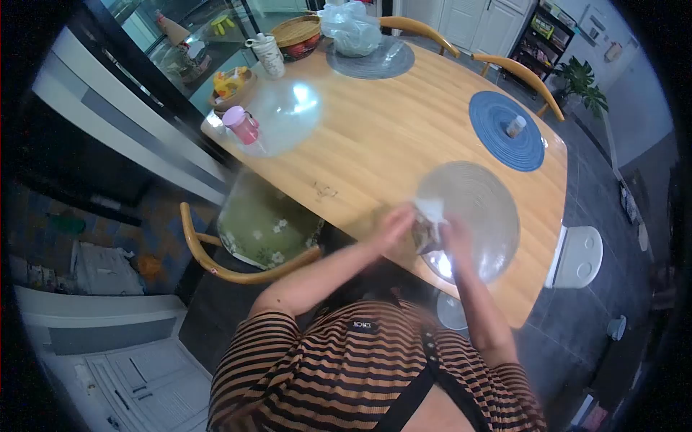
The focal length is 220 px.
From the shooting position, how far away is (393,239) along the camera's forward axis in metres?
0.380

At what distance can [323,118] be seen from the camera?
636mm

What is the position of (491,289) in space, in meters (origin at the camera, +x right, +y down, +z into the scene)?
(0.399, 0.200, 0.495)

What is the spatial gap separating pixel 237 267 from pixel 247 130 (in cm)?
80.7

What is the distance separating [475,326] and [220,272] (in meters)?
0.645

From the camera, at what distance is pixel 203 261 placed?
0.567 meters

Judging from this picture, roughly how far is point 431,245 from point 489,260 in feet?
0.862

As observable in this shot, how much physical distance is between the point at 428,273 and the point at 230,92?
87.8 cm

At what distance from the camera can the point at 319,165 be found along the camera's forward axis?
2.003 feet

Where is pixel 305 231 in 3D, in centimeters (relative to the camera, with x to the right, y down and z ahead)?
(-16.4, 5.7, 88.1)

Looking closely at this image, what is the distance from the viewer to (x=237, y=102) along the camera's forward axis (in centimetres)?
66.5

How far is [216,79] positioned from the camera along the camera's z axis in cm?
58.3

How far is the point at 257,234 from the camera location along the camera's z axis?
887 millimetres

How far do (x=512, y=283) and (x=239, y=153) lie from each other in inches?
36.70

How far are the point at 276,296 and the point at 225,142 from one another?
593 millimetres

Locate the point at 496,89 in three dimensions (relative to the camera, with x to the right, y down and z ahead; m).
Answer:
(0.600, -0.510, 0.631)

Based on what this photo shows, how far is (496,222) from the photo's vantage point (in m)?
0.525

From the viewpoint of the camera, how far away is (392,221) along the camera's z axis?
38.9 cm
